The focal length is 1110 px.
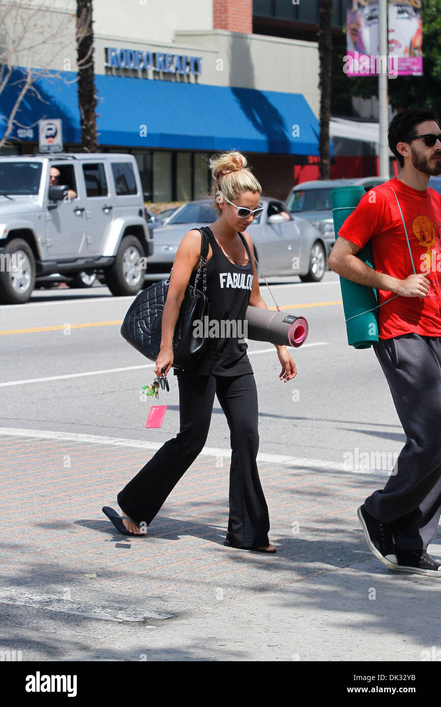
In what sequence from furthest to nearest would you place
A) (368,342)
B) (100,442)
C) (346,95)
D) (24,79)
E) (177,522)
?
(346,95)
(24,79)
(100,442)
(177,522)
(368,342)

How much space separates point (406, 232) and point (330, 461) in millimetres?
2999

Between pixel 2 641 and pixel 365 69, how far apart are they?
31.9m

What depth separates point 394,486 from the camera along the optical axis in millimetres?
4887

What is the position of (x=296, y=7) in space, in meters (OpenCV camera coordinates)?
(2.92, -13.31, 42.75)

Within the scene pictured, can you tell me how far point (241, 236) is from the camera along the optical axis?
5.45 meters

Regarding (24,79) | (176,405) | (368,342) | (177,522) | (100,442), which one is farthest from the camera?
(24,79)

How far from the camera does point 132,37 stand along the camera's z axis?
3272 centimetres

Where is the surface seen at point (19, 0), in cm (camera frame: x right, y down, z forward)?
(-474, -833, 2622)

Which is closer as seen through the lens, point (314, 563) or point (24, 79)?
point (314, 563)

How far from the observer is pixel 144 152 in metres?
31.9

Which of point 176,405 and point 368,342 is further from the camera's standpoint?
point 176,405

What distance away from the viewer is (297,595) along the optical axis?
4.72 m

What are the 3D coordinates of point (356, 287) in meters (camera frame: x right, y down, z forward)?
(0.60, -0.29, 4.89)

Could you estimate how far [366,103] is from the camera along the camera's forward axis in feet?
161

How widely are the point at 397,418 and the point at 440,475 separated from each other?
14.0ft

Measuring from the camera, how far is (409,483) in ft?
15.8

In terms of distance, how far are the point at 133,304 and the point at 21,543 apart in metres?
1.30

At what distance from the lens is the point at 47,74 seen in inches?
1009

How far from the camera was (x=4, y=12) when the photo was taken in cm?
2512

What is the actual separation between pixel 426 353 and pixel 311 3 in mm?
41226

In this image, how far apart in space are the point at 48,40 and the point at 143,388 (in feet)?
75.9
